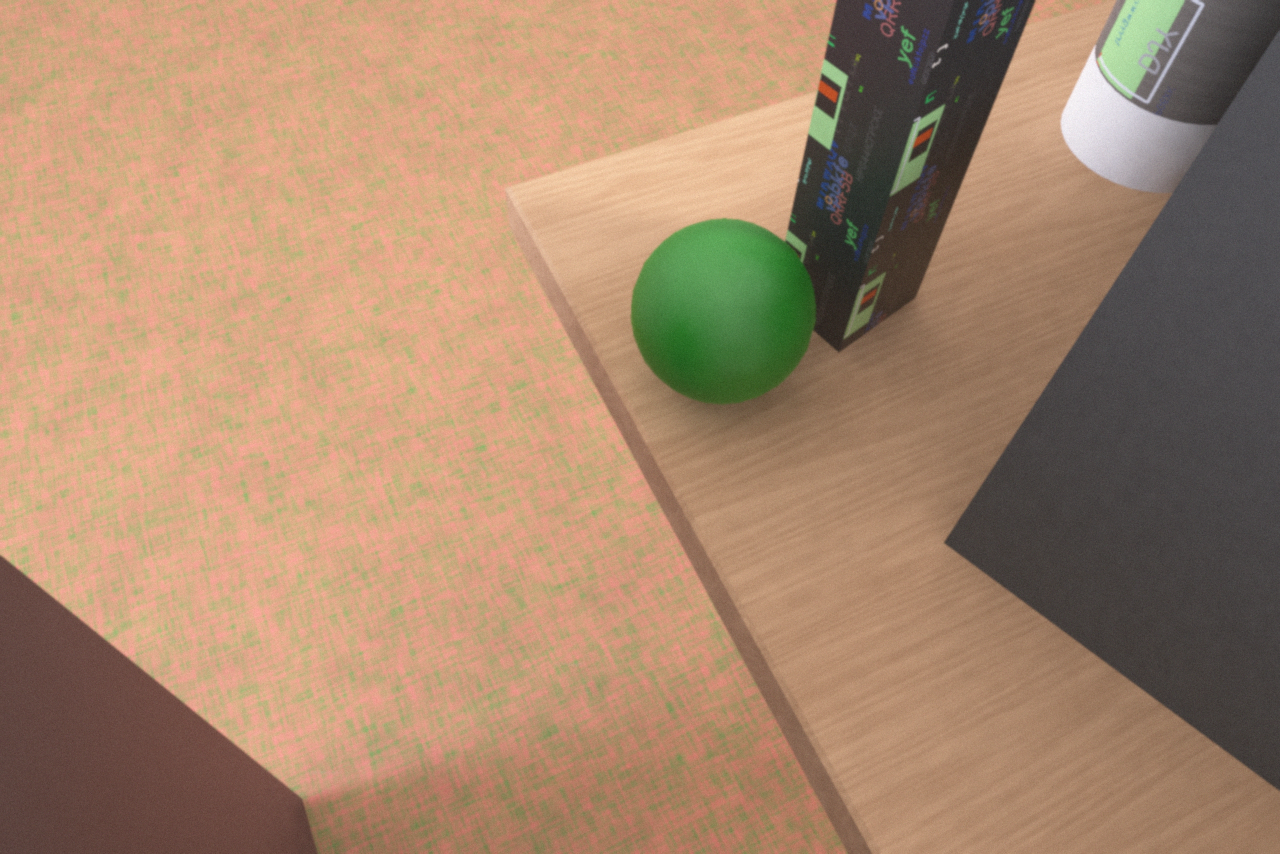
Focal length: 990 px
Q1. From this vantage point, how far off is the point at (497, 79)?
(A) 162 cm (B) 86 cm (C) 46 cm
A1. A

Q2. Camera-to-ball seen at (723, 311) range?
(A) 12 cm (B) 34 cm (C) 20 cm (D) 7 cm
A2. B

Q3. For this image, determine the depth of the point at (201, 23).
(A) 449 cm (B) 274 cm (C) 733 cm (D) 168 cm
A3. D

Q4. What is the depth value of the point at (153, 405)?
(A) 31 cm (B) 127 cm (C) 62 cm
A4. B

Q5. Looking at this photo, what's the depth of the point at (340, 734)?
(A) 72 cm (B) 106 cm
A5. B

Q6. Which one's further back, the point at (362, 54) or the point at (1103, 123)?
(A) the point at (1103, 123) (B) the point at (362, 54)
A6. B

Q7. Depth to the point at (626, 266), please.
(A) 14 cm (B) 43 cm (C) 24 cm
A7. B

